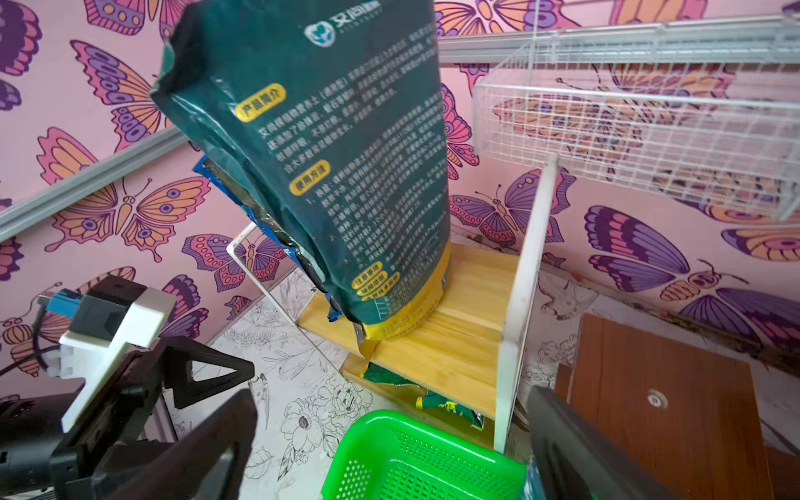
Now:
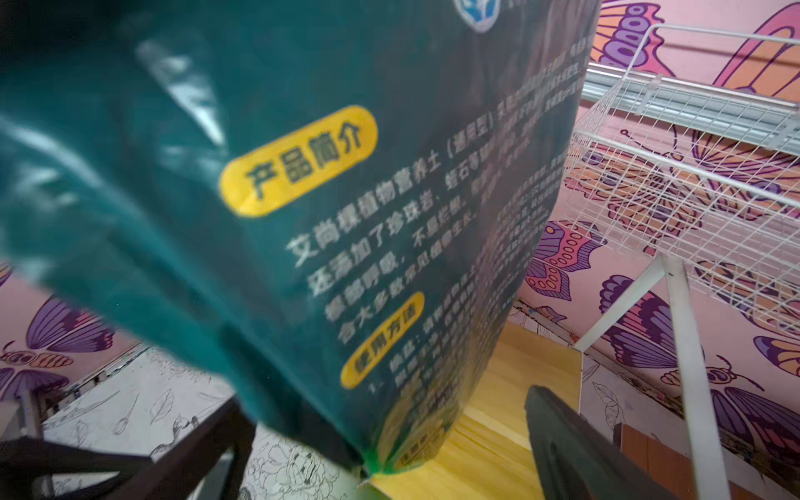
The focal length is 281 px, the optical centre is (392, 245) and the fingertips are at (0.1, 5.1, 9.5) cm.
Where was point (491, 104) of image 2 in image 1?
[342, 74]
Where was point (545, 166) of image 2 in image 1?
[420, 106]
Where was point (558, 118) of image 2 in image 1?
[417, 76]
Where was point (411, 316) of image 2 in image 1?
[323, 172]
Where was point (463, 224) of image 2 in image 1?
[344, 130]
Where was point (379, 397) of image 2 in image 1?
[314, 208]
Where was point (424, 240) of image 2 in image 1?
[319, 134]
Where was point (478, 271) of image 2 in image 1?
[370, 160]
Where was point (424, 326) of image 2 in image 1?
[333, 179]
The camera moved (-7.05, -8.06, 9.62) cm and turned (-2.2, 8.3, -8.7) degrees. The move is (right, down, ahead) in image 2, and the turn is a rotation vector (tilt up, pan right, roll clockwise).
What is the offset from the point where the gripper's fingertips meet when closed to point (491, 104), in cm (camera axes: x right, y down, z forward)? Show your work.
Same point in image 1: (342, 74)
Lens distortion: small
With the camera's turn undone = (342, 74) rotated by (2.2, -8.3, 8.7) degrees = (326, 44)
Shift in x = 326 - 491 = -165 px
Pixels from centre = 326 - 392 = -66 px
Depth = (focal length * move right - pixels from centre * move ahead) / shift = (281 * (-7.05) - (-66) * 9.62) / (-165) = (-1981.05 - (-634.92)) / (-165) = -1346.13 / (-165) = 8.2 cm
Right of the camera ~ 2.8 cm
Down from the camera ~ -3.8 cm
Offset = (right, down, depth) - fingertips = (2.8, -3.8, 8.2) - (0.1, 5.1, 9.5) = (2.7, -8.9, -1.3) cm
Would closing now pinch that exact spot? no
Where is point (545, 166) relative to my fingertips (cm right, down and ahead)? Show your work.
Same point in image 1: (420, 106)
Lens distortion: small
With the camera's turn undone = (420, 106) rotated by (2.2, -8.3, 8.7) degrees = (401, 97)
Shift in x = 401 - 545 = -144 px
Pixels from centre = 401 - 392 = 9 px
Depth = (focal length * move right - pixels from centre * move ahead) / shift = (281 * (-7.05) - 9 * 9.62) / (-144) = (-1981.05 - 86.58) / (-144) = -2067.63 / (-144) = 14.4 cm
Right of the camera ~ 7.8 cm
Down from the camera ~ -3.8 cm
Offset = (right, down, depth) - fingertips = (7.8, -3.8, 14.4) - (0.1, 5.1, 9.5) = (7.7, -8.9, 4.9) cm
Would closing now pinch that exact spot? no
